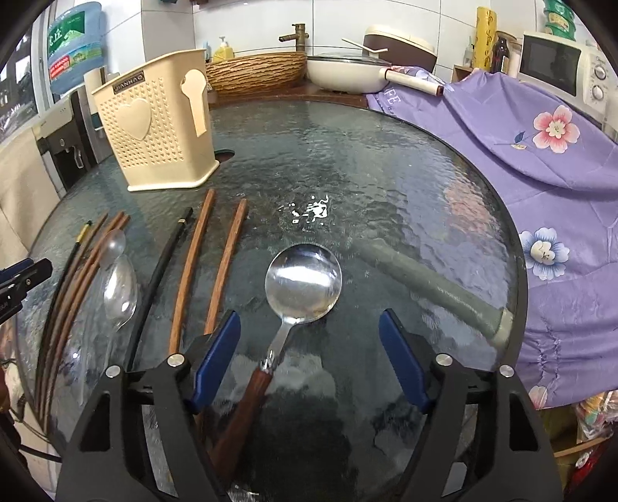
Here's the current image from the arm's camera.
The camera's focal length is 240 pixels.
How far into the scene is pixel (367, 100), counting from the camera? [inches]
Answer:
approximately 23.8in
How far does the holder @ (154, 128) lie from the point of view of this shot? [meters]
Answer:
approximately 0.190m
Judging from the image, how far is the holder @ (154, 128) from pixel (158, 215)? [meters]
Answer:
approximately 0.097m
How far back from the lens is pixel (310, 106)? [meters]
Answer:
approximately 0.504m
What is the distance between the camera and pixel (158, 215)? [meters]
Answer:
approximately 0.215m
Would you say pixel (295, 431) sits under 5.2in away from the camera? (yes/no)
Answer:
yes
